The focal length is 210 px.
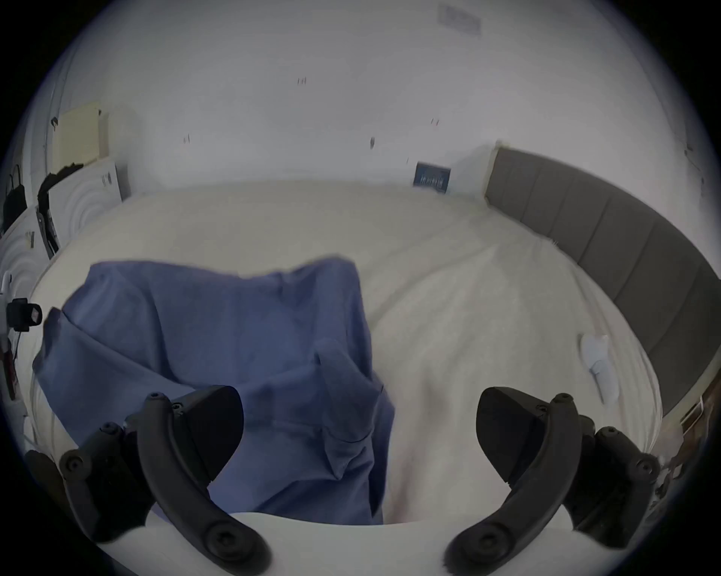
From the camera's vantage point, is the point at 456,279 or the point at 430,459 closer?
the point at 430,459

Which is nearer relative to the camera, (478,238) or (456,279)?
(456,279)

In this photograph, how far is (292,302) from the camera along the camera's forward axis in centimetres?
21.0

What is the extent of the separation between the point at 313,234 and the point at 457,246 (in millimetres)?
284

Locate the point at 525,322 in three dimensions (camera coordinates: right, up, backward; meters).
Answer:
(0.246, -0.052, -0.255)

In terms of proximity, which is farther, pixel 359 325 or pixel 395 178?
pixel 395 178

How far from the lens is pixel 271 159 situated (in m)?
0.835

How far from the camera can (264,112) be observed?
2.249 ft

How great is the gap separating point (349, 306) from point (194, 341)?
6.67 inches

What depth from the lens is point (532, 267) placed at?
0.369m

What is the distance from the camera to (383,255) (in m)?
0.343

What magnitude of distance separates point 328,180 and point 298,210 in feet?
1.234

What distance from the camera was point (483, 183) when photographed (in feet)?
2.870

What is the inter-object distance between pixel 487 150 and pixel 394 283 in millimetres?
1054

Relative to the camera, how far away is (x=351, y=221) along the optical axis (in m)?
0.442

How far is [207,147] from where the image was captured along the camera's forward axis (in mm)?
738

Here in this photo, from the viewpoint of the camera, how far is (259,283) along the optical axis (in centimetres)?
21.9

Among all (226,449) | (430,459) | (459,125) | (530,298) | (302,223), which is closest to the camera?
(226,449)

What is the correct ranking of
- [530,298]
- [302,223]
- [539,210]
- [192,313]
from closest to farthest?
[192,313]
[530,298]
[302,223]
[539,210]

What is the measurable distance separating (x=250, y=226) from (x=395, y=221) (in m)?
0.317

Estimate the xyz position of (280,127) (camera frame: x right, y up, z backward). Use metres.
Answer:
(-0.362, 0.730, -0.743)

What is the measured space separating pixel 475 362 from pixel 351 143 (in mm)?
971

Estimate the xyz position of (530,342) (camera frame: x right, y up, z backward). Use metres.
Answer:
(0.234, -0.075, -0.229)
